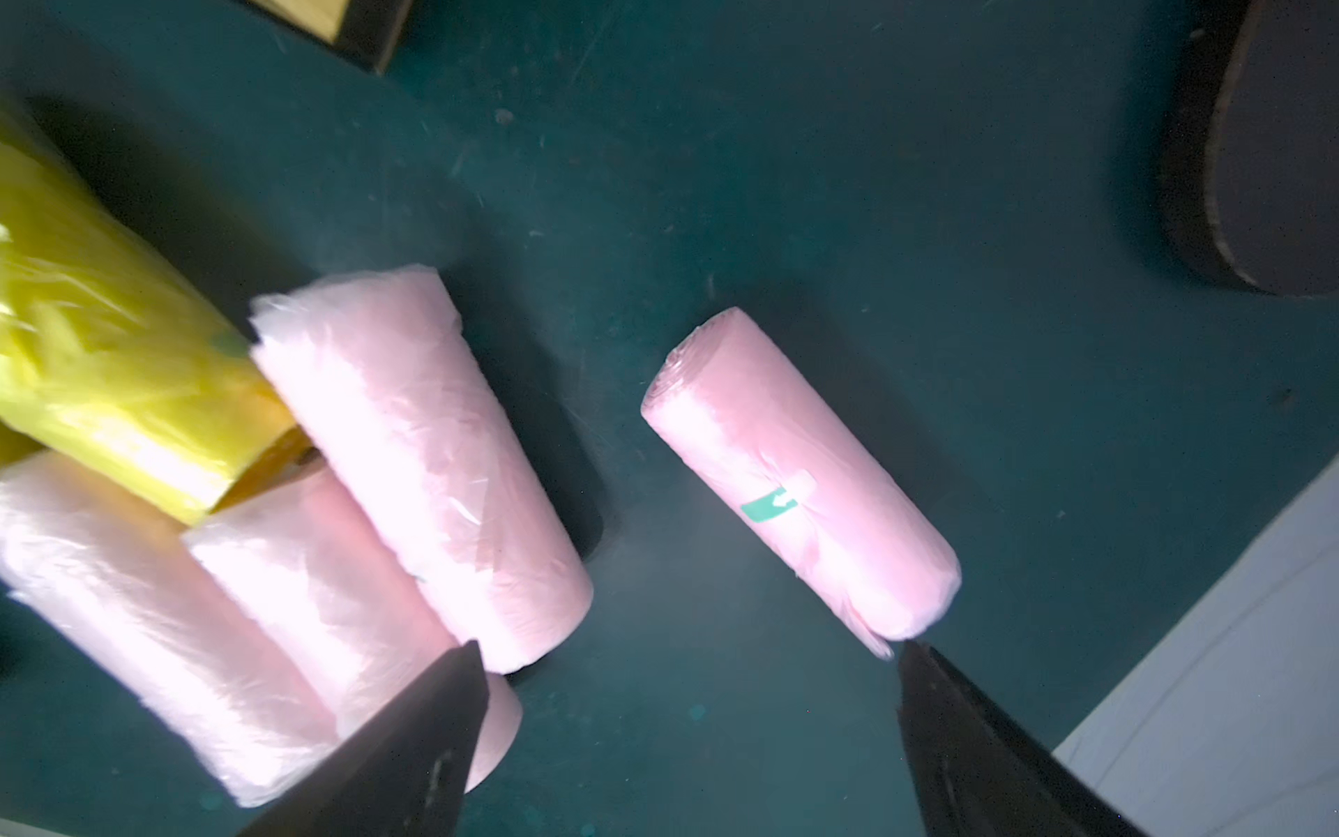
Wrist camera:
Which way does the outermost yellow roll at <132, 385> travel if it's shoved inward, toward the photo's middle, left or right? right
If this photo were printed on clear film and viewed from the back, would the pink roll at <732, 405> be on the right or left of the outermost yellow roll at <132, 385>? left
